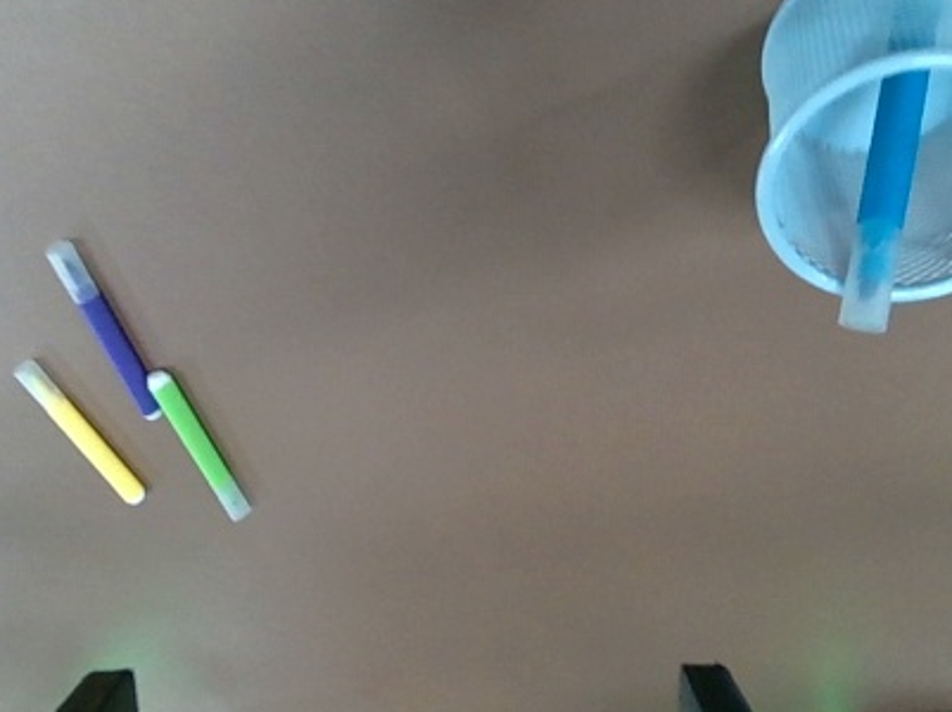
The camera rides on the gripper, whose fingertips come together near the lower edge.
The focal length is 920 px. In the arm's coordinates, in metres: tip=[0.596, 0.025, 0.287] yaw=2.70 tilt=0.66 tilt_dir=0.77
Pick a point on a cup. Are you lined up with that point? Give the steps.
Cup: pixel (822, 34)
Where the gripper would land if lowered straight down: (623, 37)
Error right in the picture ≈ 0.070 m
Error up in the picture ≈ 0.029 m
Picture right, in the arm's axes = (cos(yaw), sin(yaw)) = (cos(2.70), sin(2.70)) = (-0.904, 0.427)
Picture up, in the arm's axes = (-sin(yaw), cos(yaw)) = (-0.427, -0.904)
Move = error right · picture right + error up · picture up = 0.070 · (-0.904, 0.427) + 0.029 · (-0.427, -0.904) = (-0.076, 0.004) m
Target = tip + move = (0.596, 0.025) + (-0.076, 0.004) = (0.520, 0.029) m
Distance to move = √((-0.076)² + 0.004²) = 0.076 m
Lined up (within 0.02 m)? 0.076 ≥ 0.02, so no
